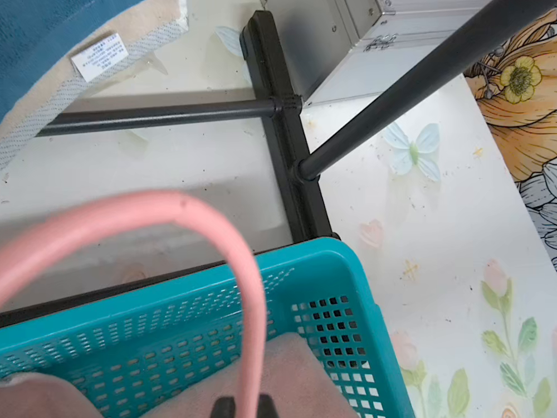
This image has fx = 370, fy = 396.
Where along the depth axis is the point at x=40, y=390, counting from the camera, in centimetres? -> 28 centimetres
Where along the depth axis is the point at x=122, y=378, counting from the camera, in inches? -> 13 inches
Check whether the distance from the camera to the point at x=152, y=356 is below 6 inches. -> nope
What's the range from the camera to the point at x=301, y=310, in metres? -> 0.38 metres
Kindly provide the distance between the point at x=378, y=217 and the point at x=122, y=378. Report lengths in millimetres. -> 335 millimetres
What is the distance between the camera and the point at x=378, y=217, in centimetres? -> 48 centimetres
